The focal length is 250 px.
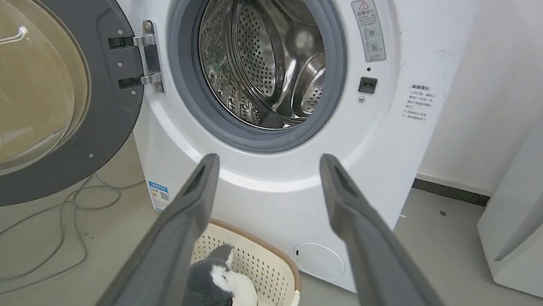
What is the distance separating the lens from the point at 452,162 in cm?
82.7

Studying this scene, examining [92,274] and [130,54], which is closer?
[130,54]

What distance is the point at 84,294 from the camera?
556mm

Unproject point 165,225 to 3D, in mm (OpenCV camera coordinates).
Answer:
(-32, 22, 76)

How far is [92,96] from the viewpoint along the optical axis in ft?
1.430

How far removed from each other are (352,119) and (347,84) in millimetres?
56

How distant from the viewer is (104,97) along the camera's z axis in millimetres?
451

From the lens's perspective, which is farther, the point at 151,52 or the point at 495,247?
the point at 495,247

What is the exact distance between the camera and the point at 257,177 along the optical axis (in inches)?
20.98

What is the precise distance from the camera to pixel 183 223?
0.256 ft

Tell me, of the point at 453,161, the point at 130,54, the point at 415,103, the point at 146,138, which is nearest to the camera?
the point at 415,103

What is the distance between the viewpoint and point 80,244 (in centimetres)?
66.8

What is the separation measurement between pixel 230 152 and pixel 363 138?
0.871 feet

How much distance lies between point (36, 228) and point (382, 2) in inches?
39.50

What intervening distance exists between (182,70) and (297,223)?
1.273 feet

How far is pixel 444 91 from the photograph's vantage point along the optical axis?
1.035 feet

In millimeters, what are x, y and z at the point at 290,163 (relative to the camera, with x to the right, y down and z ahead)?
(36, 20, 485)

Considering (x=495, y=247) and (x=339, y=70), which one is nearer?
(x=339, y=70)

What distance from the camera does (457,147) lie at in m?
0.800

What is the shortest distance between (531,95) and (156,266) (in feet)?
3.154

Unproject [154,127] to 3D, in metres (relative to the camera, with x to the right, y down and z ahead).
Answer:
(-0.268, -0.058, 0.567)

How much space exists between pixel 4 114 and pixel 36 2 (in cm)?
17.6

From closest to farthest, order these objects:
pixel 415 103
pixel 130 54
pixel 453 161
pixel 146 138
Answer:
pixel 415 103
pixel 130 54
pixel 146 138
pixel 453 161
